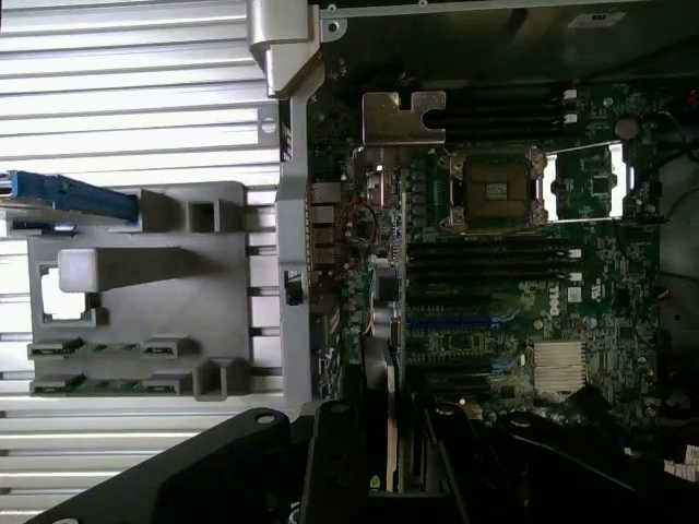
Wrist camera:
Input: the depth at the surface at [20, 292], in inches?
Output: 17.0 in
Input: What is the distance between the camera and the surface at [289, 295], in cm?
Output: 24.4 cm
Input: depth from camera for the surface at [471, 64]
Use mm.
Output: 336 mm
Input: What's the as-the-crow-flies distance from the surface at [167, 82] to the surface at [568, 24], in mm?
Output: 349 mm
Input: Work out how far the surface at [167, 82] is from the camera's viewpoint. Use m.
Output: 0.416 m
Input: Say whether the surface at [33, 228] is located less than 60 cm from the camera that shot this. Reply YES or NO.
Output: YES
